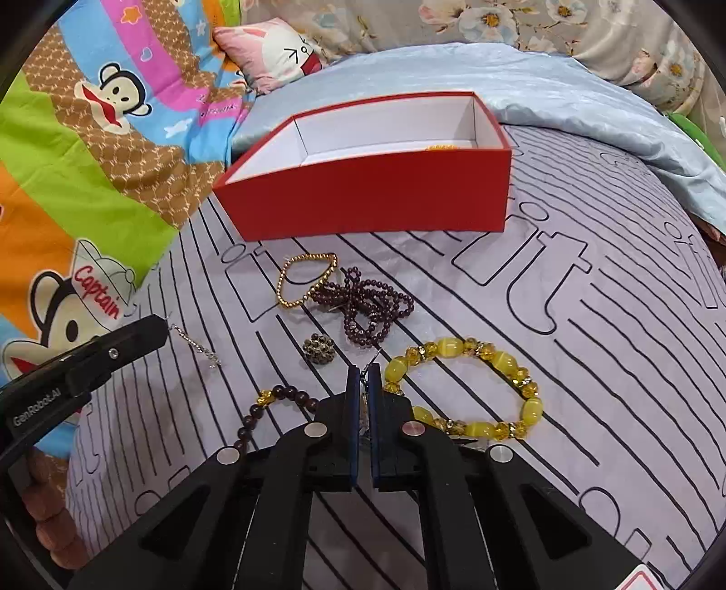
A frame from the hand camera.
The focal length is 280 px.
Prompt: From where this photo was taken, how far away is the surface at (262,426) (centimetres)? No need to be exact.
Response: The depth is 14 centimetres.

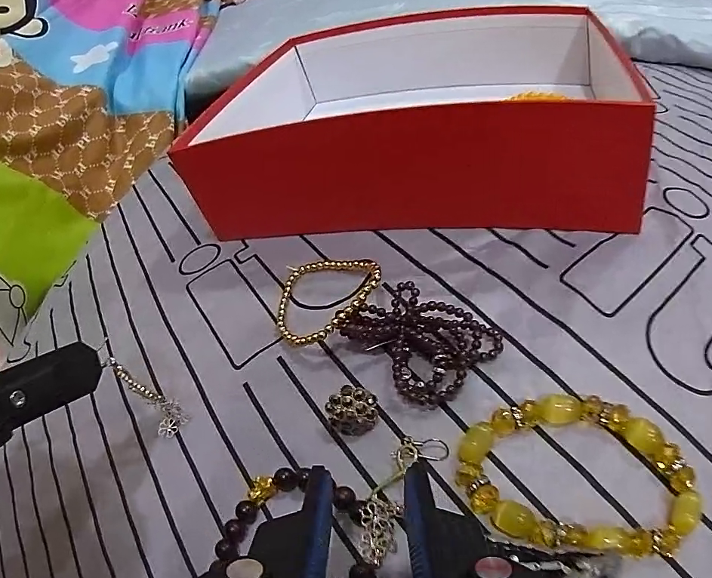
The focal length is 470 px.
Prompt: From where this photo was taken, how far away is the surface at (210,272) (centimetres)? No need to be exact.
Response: The depth is 25 centimetres.

